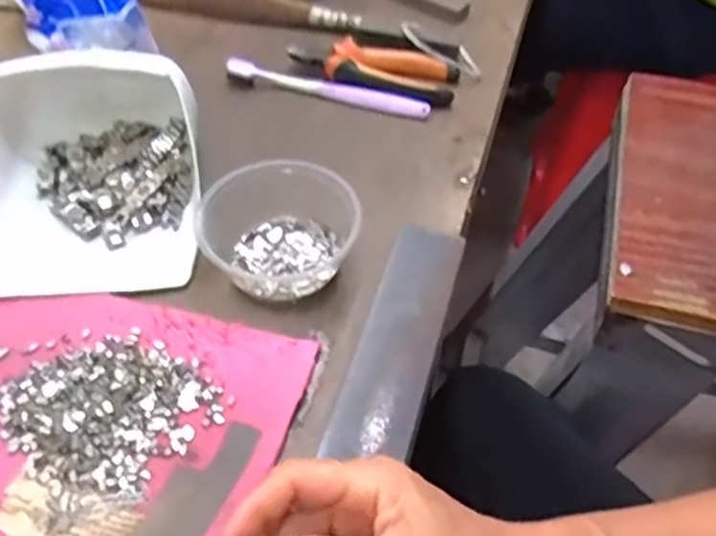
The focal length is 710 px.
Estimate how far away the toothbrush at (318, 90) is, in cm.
62.4
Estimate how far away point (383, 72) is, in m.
0.63
